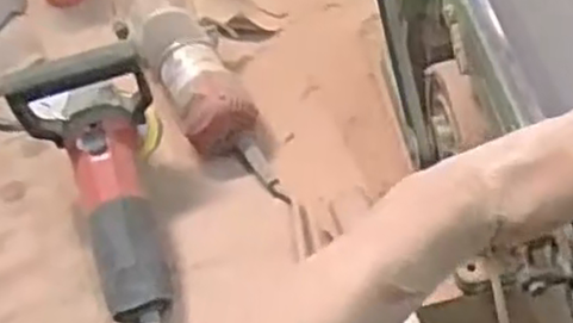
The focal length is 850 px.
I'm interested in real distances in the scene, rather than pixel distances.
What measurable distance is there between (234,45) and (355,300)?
62.2 cm

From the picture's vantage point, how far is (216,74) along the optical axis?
887 millimetres

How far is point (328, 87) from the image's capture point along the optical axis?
0.932m

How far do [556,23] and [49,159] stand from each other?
1.783ft

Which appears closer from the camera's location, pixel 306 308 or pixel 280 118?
pixel 306 308

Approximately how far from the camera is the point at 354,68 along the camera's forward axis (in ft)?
3.114

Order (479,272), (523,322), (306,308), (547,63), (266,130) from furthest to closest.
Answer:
(523,322)
(266,130)
(479,272)
(547,63)
(306,308)

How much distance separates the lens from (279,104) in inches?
36.29

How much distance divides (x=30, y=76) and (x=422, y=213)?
0.466 meters

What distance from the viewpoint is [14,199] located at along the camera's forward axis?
0.912 meters

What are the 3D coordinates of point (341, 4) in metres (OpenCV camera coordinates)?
(0.065, -0.186, 1.002)

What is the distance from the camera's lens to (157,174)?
89.4 centimetres

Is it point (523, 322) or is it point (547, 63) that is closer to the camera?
point (547, 63)

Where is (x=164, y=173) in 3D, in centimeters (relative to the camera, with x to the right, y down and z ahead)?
(-12.4, 1.2, 89.4)

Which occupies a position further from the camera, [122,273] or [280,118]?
[280,118]

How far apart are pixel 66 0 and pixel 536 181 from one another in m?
0.776

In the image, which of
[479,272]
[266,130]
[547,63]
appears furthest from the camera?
[266,130]

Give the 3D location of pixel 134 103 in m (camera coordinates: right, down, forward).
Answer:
(-0.150, -0.058, 0.862)

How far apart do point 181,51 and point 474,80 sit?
1.205 feet

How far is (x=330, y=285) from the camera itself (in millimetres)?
381

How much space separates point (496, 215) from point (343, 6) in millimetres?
640

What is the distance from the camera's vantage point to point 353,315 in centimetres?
37.9

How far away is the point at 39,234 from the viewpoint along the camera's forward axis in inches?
34.92
